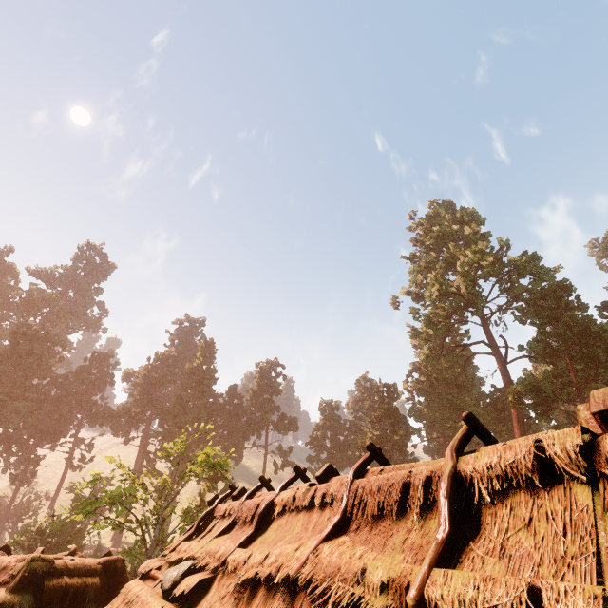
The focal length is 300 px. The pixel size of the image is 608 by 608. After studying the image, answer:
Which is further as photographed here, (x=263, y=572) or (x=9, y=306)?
(x=9, y=306)

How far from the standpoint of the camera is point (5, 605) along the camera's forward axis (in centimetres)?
759

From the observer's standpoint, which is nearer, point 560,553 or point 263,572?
point 560,553

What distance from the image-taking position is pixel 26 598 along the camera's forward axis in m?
7.95

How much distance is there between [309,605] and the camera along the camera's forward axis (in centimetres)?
290

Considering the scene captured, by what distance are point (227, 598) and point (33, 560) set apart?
8.70 metres

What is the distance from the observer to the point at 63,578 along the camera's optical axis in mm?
8930

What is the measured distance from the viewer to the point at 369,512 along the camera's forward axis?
355 centimetres

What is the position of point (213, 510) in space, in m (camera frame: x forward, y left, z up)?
(8.27, 2.47, -5.62)

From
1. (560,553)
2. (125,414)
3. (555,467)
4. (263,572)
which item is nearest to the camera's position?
(560,553)

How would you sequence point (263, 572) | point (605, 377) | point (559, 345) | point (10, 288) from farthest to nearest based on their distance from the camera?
point (10, 288) → point (559, 345) → point (605, 377) → point (263, 572)

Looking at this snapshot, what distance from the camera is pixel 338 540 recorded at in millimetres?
3504

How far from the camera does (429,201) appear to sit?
5266cm

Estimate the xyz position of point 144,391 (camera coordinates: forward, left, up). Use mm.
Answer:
(53219, 27857, -15384)

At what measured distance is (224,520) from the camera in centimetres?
732

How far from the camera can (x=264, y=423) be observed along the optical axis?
162 feet

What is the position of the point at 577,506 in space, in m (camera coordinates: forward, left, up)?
(2.10, -1.89, -1.40)

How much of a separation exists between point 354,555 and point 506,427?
4804 cm

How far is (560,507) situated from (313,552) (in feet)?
8.28

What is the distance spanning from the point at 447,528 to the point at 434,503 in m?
0.63

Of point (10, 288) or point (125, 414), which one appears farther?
point (10, 288)

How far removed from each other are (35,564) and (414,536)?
11.6m

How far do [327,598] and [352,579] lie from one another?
0.37 meters
